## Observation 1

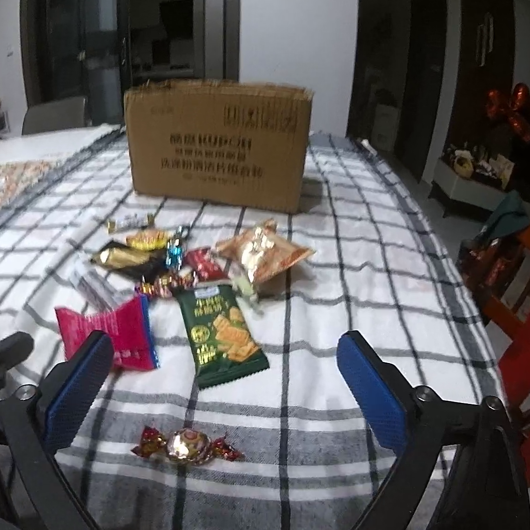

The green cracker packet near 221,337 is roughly 46mm across.
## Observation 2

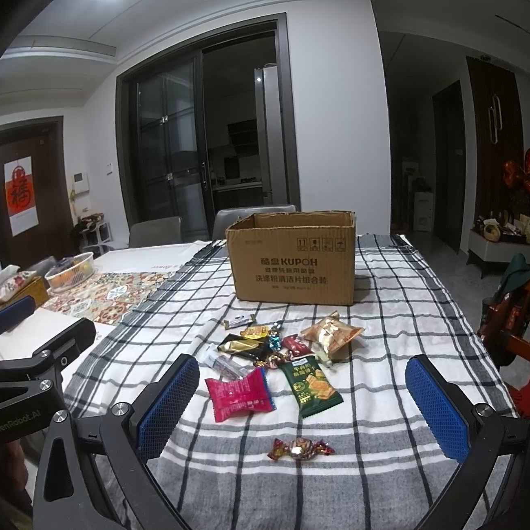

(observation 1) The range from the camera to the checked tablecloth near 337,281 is 266mm.
